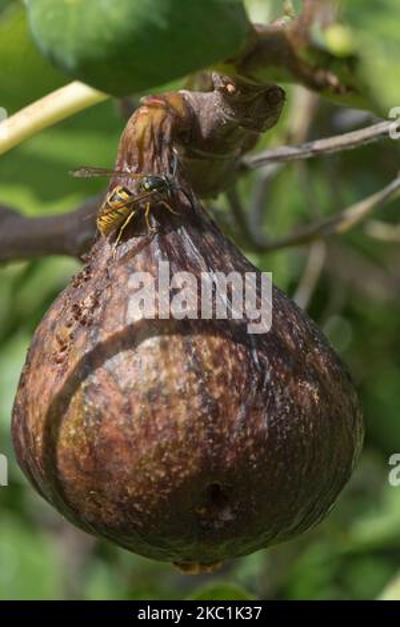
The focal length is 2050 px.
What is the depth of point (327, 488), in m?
0.29
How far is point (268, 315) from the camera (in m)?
0.28
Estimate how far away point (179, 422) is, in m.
0.27
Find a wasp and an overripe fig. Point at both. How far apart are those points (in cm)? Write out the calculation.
Wasp: pixel (130, 200), depth ≈ 28.5 cm
Overripe fig: pixel (182, 404), depth ≈ 27.1 cm
Gap in the image plane ≈ 2.9 cm
Depth gap = 28.5 − 27.1 = 1.4 cm
Distance = √(gap in the image plane² + depth gap²) = √(2.9² + 1.4²) = 3.2 cm
